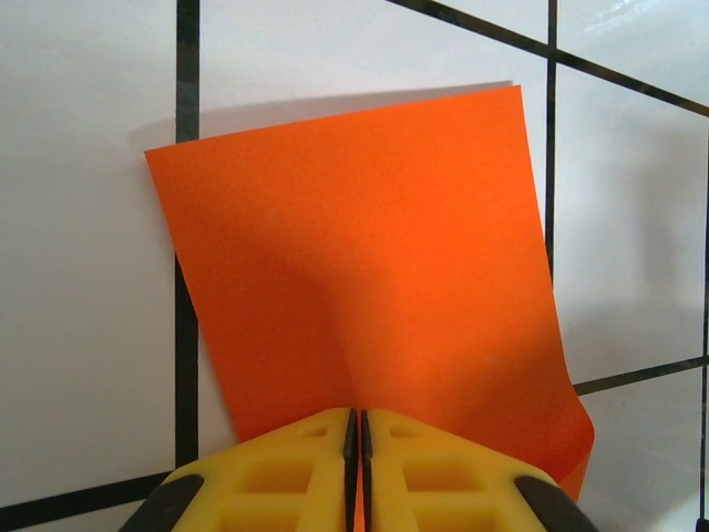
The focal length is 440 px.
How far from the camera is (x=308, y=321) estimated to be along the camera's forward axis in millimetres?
89

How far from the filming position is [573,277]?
0.133m

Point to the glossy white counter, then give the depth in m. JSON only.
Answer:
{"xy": [89, 333], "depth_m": 0.071}

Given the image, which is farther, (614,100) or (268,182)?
(614,100)

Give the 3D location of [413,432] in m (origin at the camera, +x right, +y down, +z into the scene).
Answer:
(0.011, 0.030, 0.079)

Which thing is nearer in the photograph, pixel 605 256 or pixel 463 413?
pixel 463 413

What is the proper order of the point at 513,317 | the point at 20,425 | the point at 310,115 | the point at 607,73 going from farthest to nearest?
1. the point at 607,73
2. the point at 513,317
3. the point at 310,115
4. the point at 20,425

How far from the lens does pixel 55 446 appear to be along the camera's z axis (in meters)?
0.069

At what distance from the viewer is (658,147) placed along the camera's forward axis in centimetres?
15.6

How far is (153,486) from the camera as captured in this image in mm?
76

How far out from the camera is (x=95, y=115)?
0.232 ft

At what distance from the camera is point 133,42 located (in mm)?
73

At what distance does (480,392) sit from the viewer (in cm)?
11.2

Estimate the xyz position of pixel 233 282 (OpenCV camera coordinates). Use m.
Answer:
(-0.022, 0.003, 0.082)

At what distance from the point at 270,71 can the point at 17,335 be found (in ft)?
0.206

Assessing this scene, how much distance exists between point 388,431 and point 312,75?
0.071 meters

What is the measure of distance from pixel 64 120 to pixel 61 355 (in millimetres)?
37

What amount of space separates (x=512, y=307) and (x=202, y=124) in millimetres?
88

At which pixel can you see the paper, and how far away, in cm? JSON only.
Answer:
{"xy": [366, 255], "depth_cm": 9.6}
